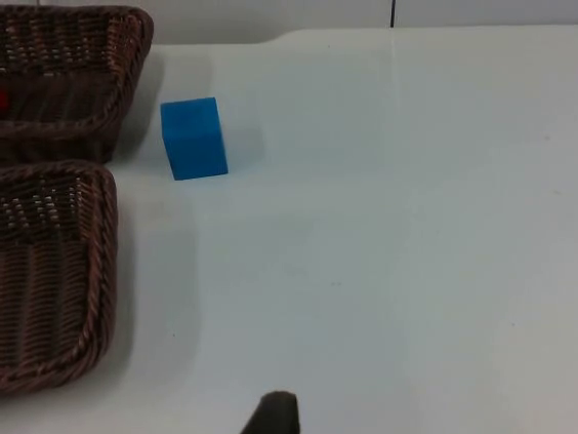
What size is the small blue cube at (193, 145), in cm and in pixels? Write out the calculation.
Physical span ≈ 6.7 cm
Edges: (187, 100), (198, 176)
Apparent span = √((198 - 187)² + (176 - 100)²) = 77 px
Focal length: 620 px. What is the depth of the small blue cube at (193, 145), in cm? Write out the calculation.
Distance = focal length · physical span / apparent span = 620 · 6.7 / 77 = 53.9 cm
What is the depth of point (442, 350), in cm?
44.5
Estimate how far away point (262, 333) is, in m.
0.46
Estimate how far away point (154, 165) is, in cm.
57.8
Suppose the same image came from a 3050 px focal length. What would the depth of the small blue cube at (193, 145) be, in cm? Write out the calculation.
Distance = focal length · physical span / apparent span = 3050 · 6.7 / 77 = 265.4 cm
